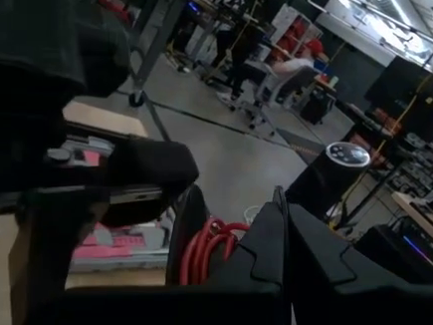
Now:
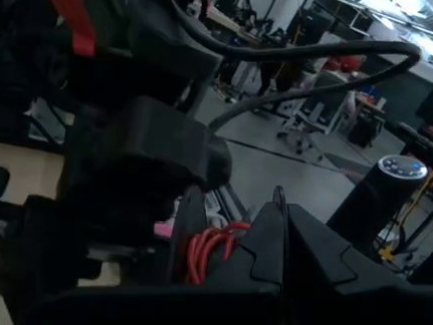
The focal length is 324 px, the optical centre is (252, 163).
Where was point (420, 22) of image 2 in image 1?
[375, 3]
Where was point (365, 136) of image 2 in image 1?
[317, 113]
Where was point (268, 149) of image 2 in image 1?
[221, 122]
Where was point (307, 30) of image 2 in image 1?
[265, 1]
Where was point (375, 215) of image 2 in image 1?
[320, 200]
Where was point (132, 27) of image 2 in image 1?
moved
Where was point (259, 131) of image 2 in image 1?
[212, 103]
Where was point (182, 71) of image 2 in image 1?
moved
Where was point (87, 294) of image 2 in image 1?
on the gripper
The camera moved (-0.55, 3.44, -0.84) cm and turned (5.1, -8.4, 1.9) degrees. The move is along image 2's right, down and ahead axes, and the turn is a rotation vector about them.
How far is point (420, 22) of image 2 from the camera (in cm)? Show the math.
In image 1: (375, 3)
Lens distortion: small
Corrected for the turn = (375, 3) rotated by (-5.1, 8.4, -1.9) degrees = (421, 23)
Disparity in x = 421 - 420 = 1 px, too small to triangulate
Depth ≈ 487.6 cm
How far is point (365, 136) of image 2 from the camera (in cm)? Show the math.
In image 1: (317, 113)
Lens distortion: small
Corrected for the turn = (317, 113) rotated by (-5.1, 8.4, -1.9) degrees = (366, 138)
Disparity in y = 138 - 136 = 2 px, too small to triangulate
Depth ≈ 508.9 cm
